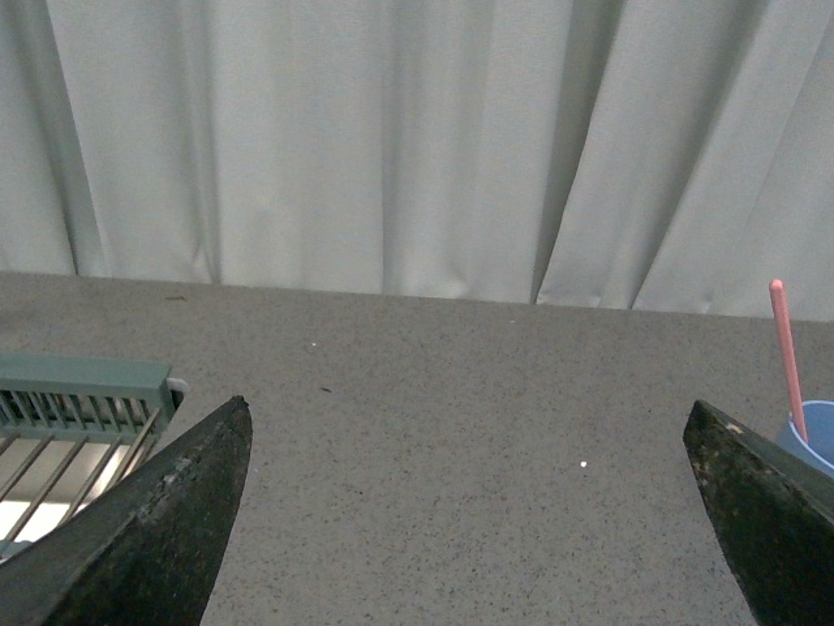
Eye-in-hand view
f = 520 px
> Relative to the hand, does the blue cup fall on the left or right?
right
> Along the gripper's forward direction, how far do the fingertips have left to the blue cup in m? Number only.
0.213
